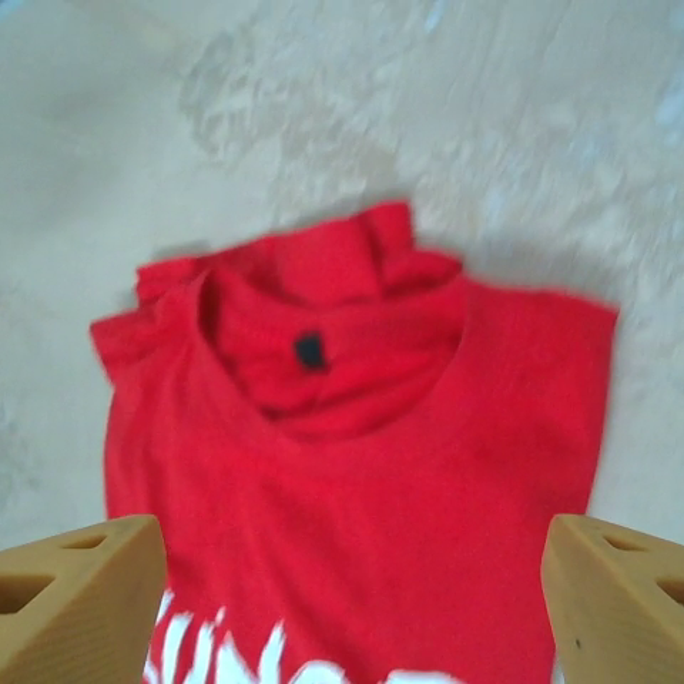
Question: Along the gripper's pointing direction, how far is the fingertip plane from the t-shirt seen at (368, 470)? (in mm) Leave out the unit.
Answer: 126

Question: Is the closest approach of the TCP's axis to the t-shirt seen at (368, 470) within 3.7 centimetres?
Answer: no

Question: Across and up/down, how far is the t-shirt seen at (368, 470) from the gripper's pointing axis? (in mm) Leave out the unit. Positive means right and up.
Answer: [6, -91]

